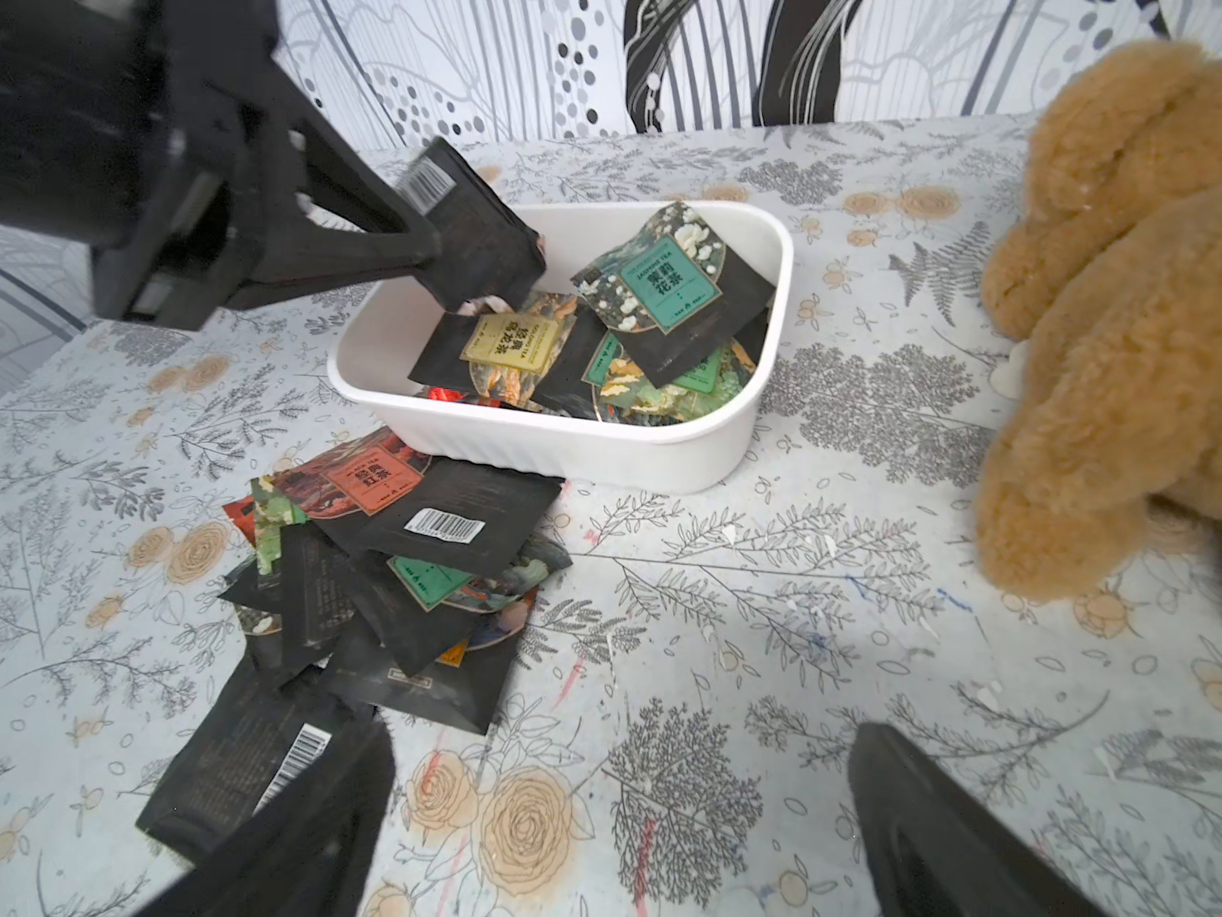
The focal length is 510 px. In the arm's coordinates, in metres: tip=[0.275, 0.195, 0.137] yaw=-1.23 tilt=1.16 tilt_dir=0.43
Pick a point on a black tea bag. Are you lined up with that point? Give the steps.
Black tea bag: pixel (263, 733)
Where the gripper would land if lowered vertically: (690, 832)
Error right in the image ≈ -0.194 m
Error up in the image ≈ 0.036 m
Image right, in the arm's axes = (cos(yaw), sin(yaw)) = (cos(-1.23), sin(-1.23)) = (0.334, -0.942)
Image up, in the arm's axes = (-sin(yaw), cos(yaw)) = (0.942, 0.334)
Move = error right × image right + error up × image up = -0.194 × (0.334, -0.942) + 0.036 × (0.942, 0.334) = (-0.031, 0.195) m
Target = tip + move = (0.275, 0.195) + (-0.031, 0.195) = (0.244, 0.390) m
Distance to move = √((-0.031)² + 0.195²) = 0.197 m
Lined up (within 0.02 m)? 0.197 ≥ 0.02, so no
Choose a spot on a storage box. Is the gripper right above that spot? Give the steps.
Storage box: pixel (670, 460)
Where the gripper would land if lowered vertically: (690, 832)
Error right in the image ≈ 0.005 m (measured parallel to the ground, though from here the point appears left of the landing spot)
Error up in the image ≈ 0.125 m
Image right, in the arm's axes = (cos(yaw), sin(yaw)) = (cos(-1.23), sin(-1.23)) = (0.334, -0.942)
Image up, in the arm's axes = (-sin(yaw), cos(yaw)) = (0.942, 0.334)
Move = error right × image right + error up × image up = 0.005 × (0.334, -0.942) + 0.125 × (0.942, 0.334) = (0.119, 0.037) m
Target = tip + move = (0.275, 0.195) + (0.119, 0.037) = (0.394, 0.232) m
Distance to move = √(0.119² + 0.037²) = 0.125 m
Lined up (within 0.02 m)? 0.125 ≥ 0.02, so no
